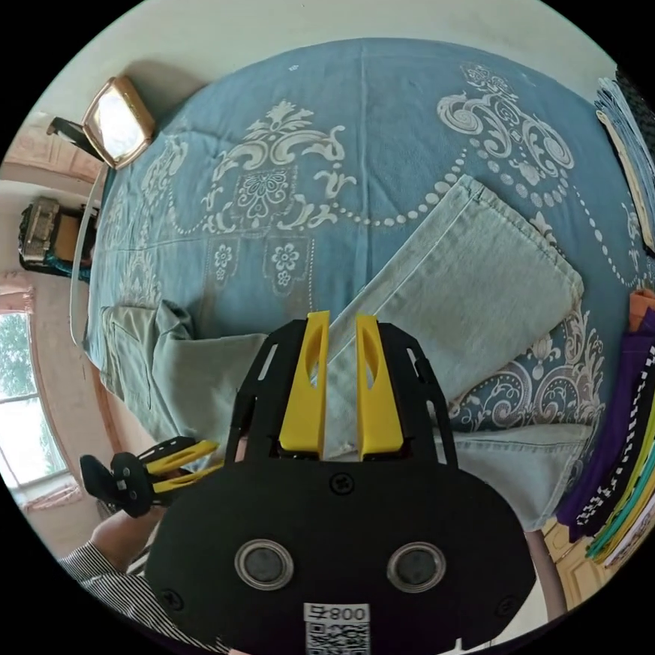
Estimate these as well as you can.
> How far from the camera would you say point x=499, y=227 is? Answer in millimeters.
195 mm
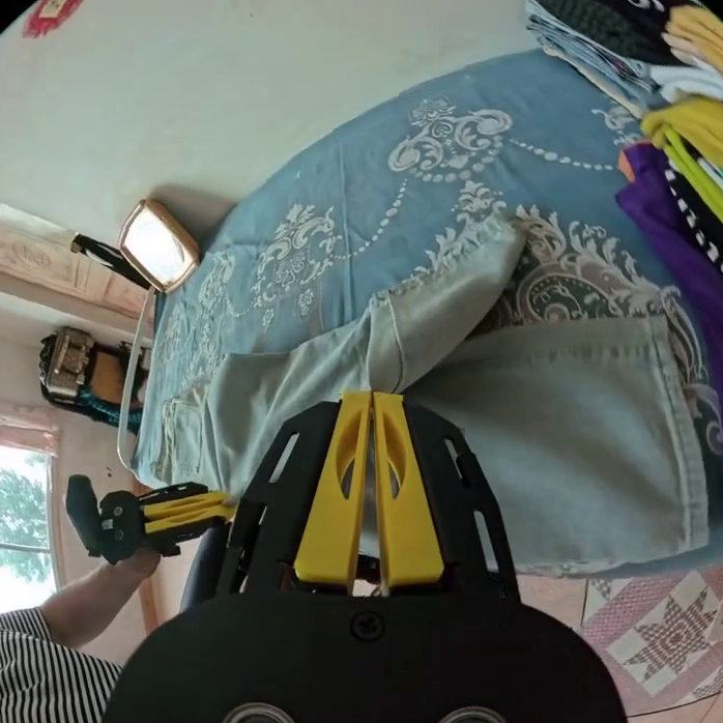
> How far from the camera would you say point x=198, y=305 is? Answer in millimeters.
1017 mm
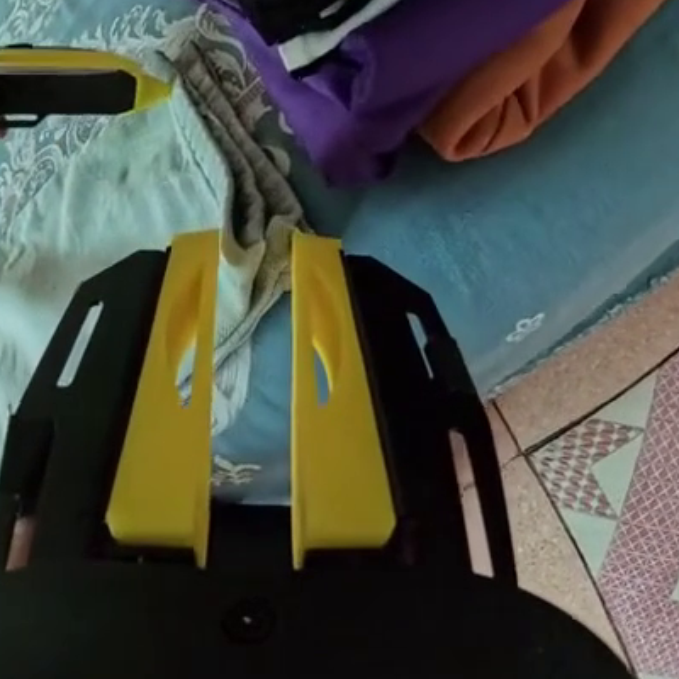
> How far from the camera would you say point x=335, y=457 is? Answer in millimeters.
75 mm
